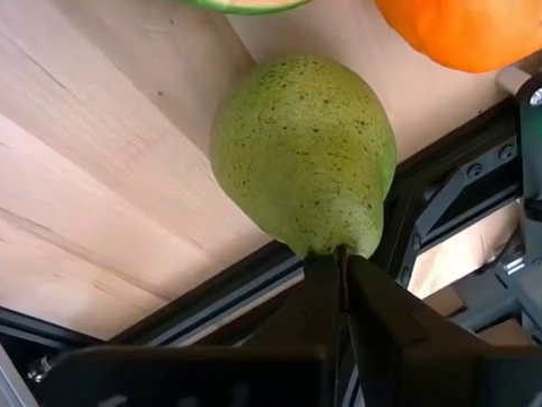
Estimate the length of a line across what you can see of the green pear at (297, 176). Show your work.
True size: about 6.5 cm
Opposite edges: (283, 243), (323, 59)
Size in pixels = sqrt((323 - 283)^2 + (243 - 59)^2) = 188 px
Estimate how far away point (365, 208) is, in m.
0.112
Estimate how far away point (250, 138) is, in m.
0.119
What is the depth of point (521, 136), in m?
0.202
